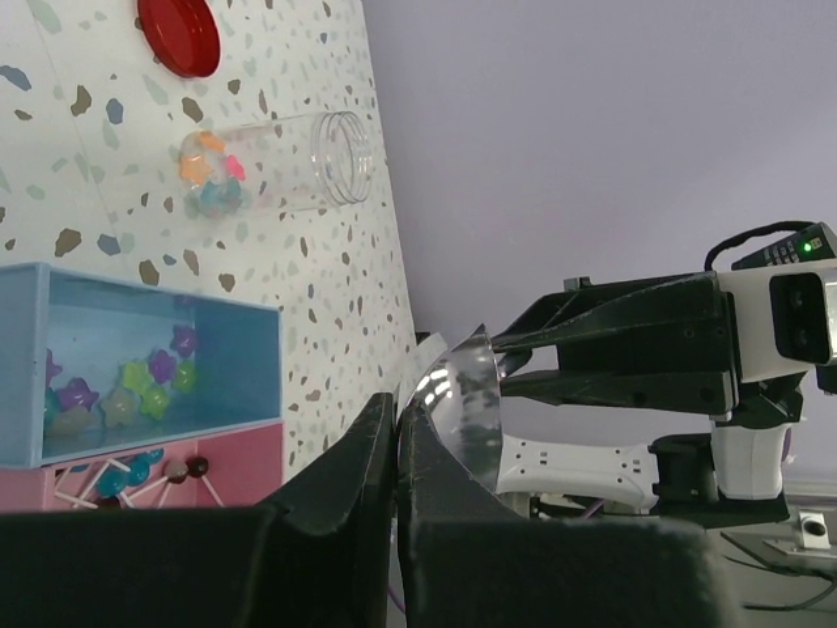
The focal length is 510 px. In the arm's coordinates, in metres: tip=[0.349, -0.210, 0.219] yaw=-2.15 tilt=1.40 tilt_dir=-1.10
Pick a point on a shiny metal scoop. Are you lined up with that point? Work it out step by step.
Shiny metal scoop: pixel (458, 391)
Going straight down, the gripper lands at: (398, 402)
Gap right in the image ≈ 0.006 m
Gap up in the image ≈ 0.003 m
Image right, in the arm's axes = (cos(yaw), sin(yaw)) = (cos(-2.15), sin(-2.15)) = (-0.547, -0.837)
Image up, in the arm's axes = (-sin(yaw), cos(yaw)) = (0.837, -0.547)
Move = gap right × image right + gap up × image up = 0.006 × (-0.547, -0.837) + 0.003 × (0.837, -0.547) = (-0.001, -0.007) m
New position = tip + move = (0.349, -0.210) + (-0.001, -0.007) = (0.348, -0.217) m
Length of the move = √((-0.001)² + (-0.007)²) = 0.007 m
Lined up (within 0.02 m)? 0.007 < 0.02, so yes
